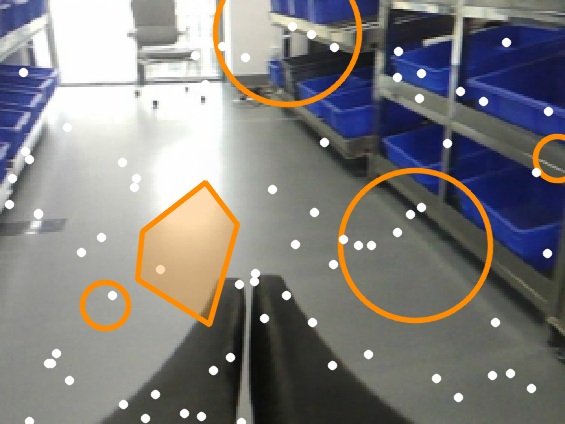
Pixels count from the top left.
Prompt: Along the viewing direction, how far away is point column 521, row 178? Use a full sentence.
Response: Judging by eye, point column 521, row 178 is 6.4 feet from the camera.

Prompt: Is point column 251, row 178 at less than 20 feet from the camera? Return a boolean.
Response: true

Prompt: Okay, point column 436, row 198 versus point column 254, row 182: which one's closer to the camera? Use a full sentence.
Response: For point column 436, row 198 versus point column 254, row 182, closer to the camera is point column 436, row 198.

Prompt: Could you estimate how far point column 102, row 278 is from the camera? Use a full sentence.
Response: Point column 102, row 278 has a depth from the camera of 6.4 feet.

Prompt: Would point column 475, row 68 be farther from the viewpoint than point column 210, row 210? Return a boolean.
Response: false

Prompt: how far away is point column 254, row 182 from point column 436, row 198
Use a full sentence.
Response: Going straight from point column 436, row 198 to point column 254, row 182 covers 3.3 feet.

